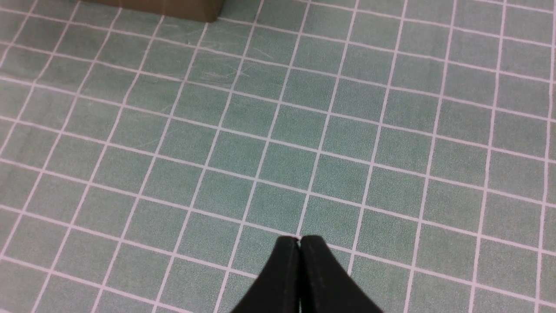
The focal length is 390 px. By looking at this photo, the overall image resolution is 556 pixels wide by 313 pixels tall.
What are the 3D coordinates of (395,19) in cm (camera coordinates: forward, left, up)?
(40.3, -11.1, 14.7)

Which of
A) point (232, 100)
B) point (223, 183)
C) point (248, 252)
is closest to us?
point (248, 252)

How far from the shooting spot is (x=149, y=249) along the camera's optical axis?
0.337 metres

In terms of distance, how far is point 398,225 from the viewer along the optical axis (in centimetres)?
33.4

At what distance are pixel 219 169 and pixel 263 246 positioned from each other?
0.080 meters

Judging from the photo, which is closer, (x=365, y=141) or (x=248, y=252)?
(x=248, y=252)

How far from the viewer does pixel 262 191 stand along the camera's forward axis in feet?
1.146

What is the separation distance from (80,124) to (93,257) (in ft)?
0.426

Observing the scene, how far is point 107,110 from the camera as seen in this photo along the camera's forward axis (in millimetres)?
384

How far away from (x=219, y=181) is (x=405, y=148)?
171 mm

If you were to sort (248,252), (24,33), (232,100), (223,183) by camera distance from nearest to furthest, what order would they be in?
(248,252)
(223,183)
(232,100)
(24,33)

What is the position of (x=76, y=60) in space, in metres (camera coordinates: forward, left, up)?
(0.405, 0.214, 0.105)

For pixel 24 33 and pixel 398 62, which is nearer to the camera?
pixel 398 62

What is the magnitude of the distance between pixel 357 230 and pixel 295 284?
25.3 centimetres

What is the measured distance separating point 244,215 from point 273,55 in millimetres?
164

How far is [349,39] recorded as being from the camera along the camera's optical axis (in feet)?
1.305

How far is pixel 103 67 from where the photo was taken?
400 mm

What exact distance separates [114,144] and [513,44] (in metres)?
0.396

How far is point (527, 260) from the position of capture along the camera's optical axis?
32.0cm

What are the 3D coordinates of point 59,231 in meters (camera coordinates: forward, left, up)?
(0.346, 0.198, -0.059)

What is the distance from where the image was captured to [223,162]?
360 mm

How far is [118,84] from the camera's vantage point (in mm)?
393
